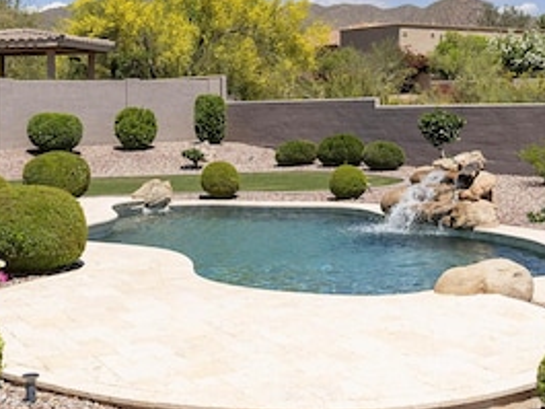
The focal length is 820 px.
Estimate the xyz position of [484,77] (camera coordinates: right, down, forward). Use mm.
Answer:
(7673, -4611, 29018)

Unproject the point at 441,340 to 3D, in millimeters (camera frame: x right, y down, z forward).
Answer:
(1650, 1309, 8108)

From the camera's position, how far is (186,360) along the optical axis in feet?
24.8

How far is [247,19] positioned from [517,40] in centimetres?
2057

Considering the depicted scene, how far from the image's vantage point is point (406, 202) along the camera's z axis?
17.3 m

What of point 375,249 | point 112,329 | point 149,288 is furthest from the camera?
point 375,249

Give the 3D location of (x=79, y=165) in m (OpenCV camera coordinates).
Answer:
(-4.61, -0.96, 19.73)

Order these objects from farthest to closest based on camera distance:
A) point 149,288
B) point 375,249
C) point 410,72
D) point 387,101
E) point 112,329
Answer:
point 410,72 → point 387,101 → point 375,249 → point 149,288 → point 112,329

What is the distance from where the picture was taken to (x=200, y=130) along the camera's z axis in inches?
1217

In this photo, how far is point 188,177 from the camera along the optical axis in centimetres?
2592

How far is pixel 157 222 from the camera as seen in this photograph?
1789 cm

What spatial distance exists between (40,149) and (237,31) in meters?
13.5

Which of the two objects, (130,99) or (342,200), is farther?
(130,99)

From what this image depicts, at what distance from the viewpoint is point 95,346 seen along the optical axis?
319 inches

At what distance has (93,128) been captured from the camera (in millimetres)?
30431

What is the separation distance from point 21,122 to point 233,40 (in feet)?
41.5

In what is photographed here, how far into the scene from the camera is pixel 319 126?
29276 mm

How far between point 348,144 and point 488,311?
58.0ft

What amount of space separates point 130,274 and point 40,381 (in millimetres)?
4532

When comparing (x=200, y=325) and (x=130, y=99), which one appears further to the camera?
(x=130, y=99)

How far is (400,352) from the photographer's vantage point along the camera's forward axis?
25.4ft

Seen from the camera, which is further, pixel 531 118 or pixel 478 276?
pixel 531 118

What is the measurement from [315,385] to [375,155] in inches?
763
